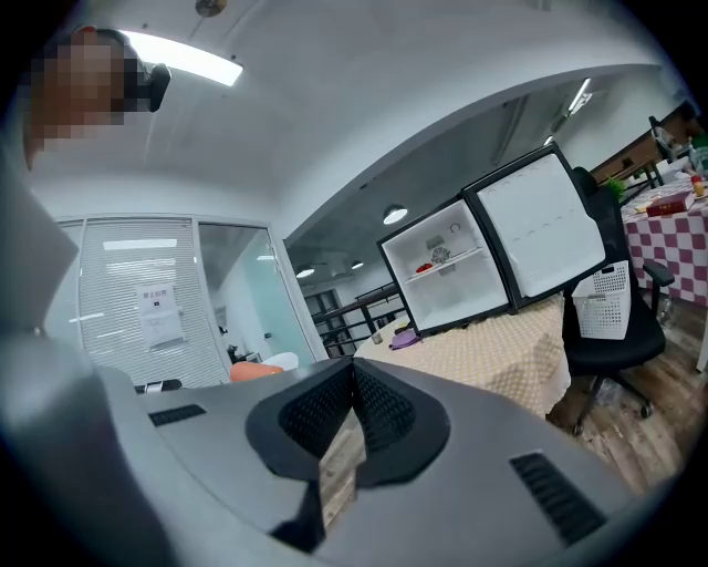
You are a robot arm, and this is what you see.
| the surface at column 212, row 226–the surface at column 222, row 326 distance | 3.5 feet |
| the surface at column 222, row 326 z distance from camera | 4.7 feet |
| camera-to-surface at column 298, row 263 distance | 13.4 feet |
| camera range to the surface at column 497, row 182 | 1.2 feet |
